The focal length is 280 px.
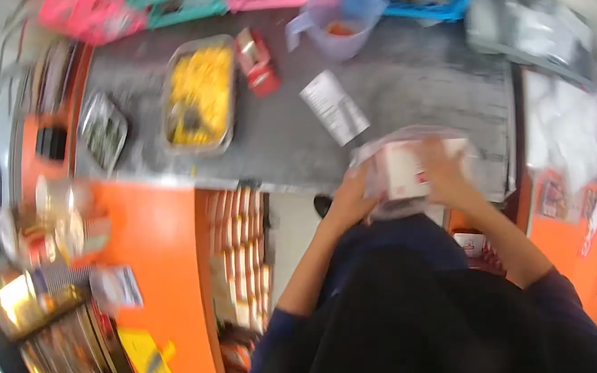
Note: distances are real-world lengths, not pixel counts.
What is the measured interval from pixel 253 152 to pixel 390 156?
367mm

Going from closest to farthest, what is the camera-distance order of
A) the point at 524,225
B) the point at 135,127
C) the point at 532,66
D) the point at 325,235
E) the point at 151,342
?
the point at 325,235, the point at 532,66, the point at 524,225, the point at 135,127, the point at 151,342

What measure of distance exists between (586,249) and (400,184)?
2.648 ft

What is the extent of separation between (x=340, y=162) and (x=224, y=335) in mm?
1073

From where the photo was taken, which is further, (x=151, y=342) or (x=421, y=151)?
(x=151, y=342)

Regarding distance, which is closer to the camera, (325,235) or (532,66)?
(325,235)

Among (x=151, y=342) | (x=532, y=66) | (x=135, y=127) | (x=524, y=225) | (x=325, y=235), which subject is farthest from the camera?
(x=151, y=342)

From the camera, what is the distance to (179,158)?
29.23 inches

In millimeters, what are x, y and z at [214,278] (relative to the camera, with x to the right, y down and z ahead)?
(-326, 335, 969)

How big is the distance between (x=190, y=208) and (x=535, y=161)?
987 mm

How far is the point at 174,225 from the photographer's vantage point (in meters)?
0.772

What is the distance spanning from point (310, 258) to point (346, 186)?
14.9 centimetres

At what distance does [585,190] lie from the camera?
502 mm

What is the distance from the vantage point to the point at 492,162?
60.1 centimetres

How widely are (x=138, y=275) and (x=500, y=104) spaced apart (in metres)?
1.258

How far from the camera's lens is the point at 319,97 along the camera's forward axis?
657mm

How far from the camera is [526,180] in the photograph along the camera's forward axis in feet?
1.927

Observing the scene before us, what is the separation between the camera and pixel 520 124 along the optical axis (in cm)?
56.5

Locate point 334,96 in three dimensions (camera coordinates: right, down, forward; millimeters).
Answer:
(84, -223, 659)

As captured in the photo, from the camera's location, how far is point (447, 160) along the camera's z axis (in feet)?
1.511

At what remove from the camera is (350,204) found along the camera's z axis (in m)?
0.473

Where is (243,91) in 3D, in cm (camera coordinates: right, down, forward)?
(-14.7, -24.0, 67.3)

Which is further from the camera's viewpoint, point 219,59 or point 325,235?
point 219,59
